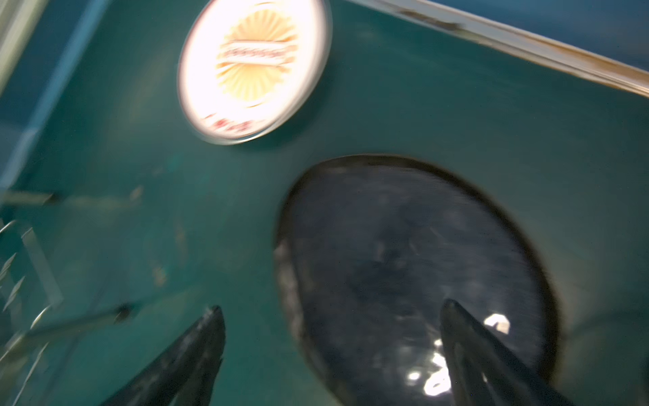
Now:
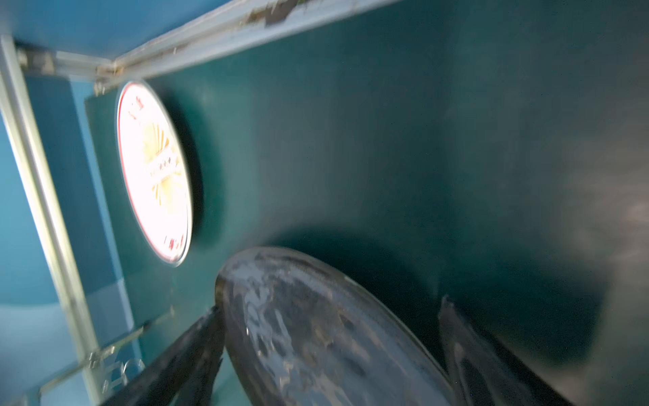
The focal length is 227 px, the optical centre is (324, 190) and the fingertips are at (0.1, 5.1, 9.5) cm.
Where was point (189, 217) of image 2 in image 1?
[284, 111]
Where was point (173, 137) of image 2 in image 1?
[315, 41]
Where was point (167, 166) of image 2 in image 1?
[265, 57]
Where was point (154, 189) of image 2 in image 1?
[225, 66]
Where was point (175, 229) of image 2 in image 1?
[238, 114]
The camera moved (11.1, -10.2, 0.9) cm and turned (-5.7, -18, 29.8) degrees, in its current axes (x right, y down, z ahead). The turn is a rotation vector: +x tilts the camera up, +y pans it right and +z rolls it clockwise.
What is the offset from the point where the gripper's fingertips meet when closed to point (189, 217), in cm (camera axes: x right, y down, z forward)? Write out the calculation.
Same point in image 1: (284, 111)
Lens distortion: small
With the camera's turn undone = (284, 111) rotated by (5.7, 18, -29.8) degrees = (313, 101)
Shift in x = 313 − 189 = 124 px
Pixels from centre = 313 − 324 = -11 px
Depth = (focal length × move right − pixels from centre × move ahead) / shift = (227 × 11.1 − (-11) × 0.9) / 124 = (2519.7 − (-9.9)) / 124 = 2529.6 / 124 = 20.4 cm
Right of the camera = (x − centre x) × depth / focal length = (189 − 324) × 20.4 / 227 = -12.1 cm
Down from the camera = (y − centre y) × depth / focal length = (217 − 190) × 20.4 / 227 = 2.4 cm
From the fingertips = (right, down, depth) − fingertips = (-12.1, 2.4, 20.4) − (0.1, 5.1, 9.5) = (-12.2, -2.7, 10.9) cm
Between the fingers? no
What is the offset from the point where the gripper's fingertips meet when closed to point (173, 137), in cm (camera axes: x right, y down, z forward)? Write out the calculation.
Same point in image 1: (315, 41)
Lens distortion: small
With the camera's turn undone = (315, 41) rotated by (5.7, 18, -29.8) degrees = (302, 18)
Shift in x = 302 − 173 = 129 px
Pixels from centre = 302 − 324 = -22 px
Depth = (focal length × move right − pixels from centre × move ahead) / shift = (227 × 11.1 − (-22) × 0.9) / 129 = (2519.7 − (-19.8)) / 129 = 2539.5 / 129 = 19.7 cm
Right of the camera ≈ -13.2 cm
Down from the camera ≈ -4.2 cm
From the fingertips = (right, down, depth) − fingertips = (-13.2, -4.2, 19.7) − (0.1, 5.1, 9.5) = (-13.3, -9.3, 10.2) cm
Between the fingers? no
